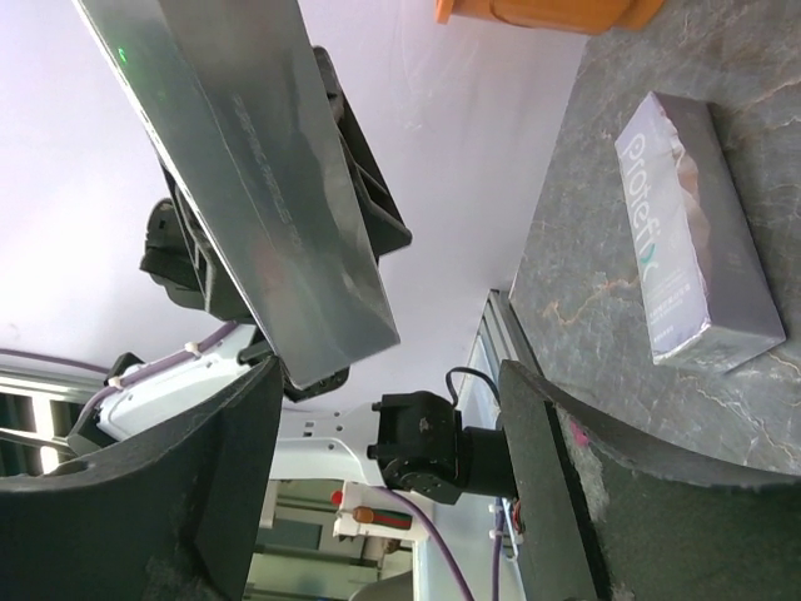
In the gripper's forward direction, the gap from the tips to the silver carton at (x=710, y=309) measures 5.7 centimeters.
The TCP must translate sideways to align with the silver carton at (x=710, y=309), by 14.3 centimeters right.
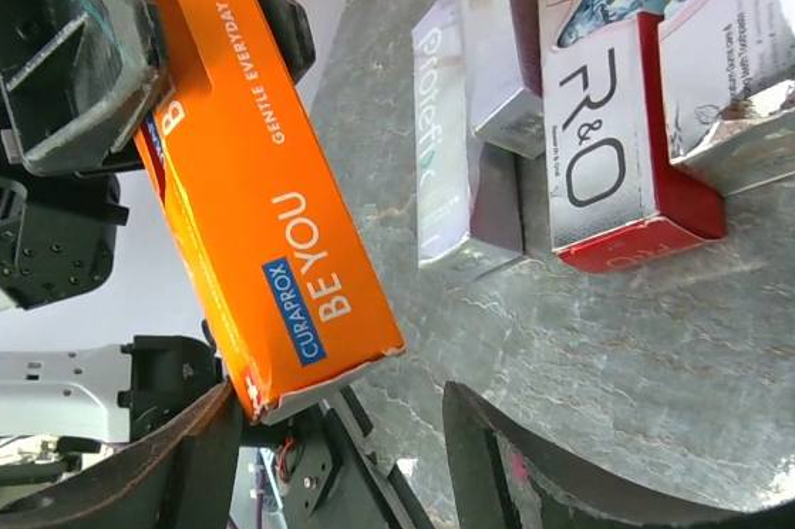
In the gripper's forward direction, the gap from the tips to the orange carton at (x=287, y=287) measures 0.9 centimeters.
The TCP must translate sideways to align with the orange carton at (x=287, y=287), by 1.3 centimeters left.
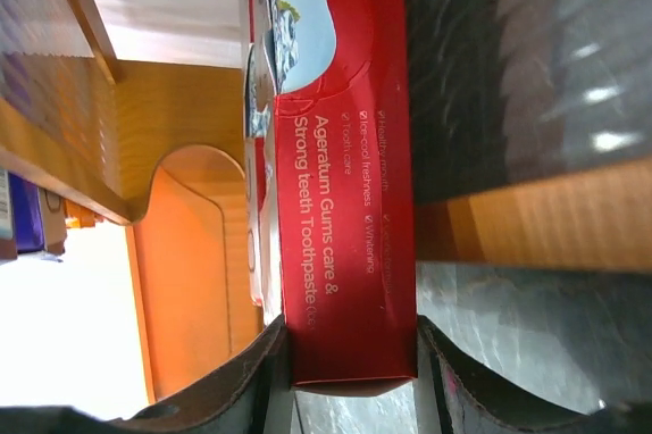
In the gripper's forward direction, the gap from the tips to the red carton at (x=332, y=81) measures 3.6 centimeters.
The TCP must translate sideways to align with the red carton at (x=332, y=81), by 0.6 centimeters left.
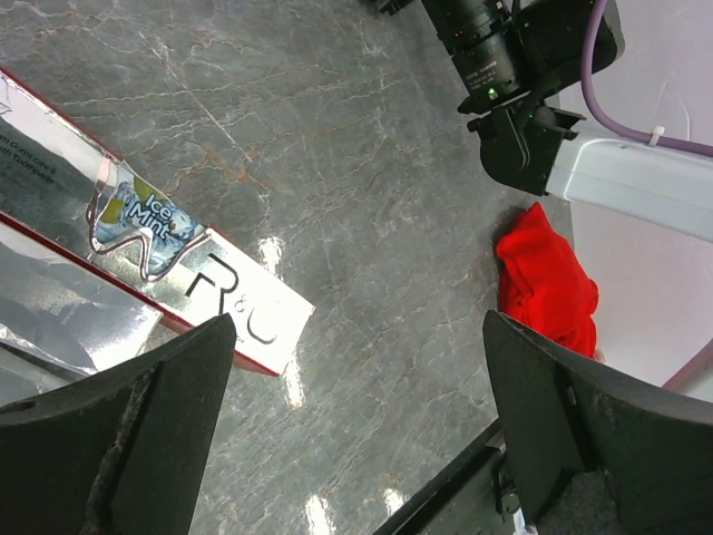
In the gripper's forward direction, the gap from the tips to the red cloth at (x=548, y=292) measures 22.6 centimeters.
The TCP must translate sideways to align with the red cloth at (x=548, y=292), by 22.2 centimeters right.
